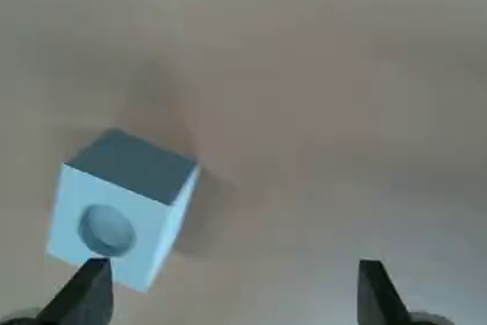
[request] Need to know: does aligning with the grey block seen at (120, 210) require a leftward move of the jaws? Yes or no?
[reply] Yes
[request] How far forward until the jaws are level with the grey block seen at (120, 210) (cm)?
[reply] Roughly 19.1 centimeters
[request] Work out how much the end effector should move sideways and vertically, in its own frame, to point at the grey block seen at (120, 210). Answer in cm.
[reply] Left by 10.5 centimeters / down by 4.2 centimeters
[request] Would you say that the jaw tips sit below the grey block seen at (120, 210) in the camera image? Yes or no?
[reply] Yes
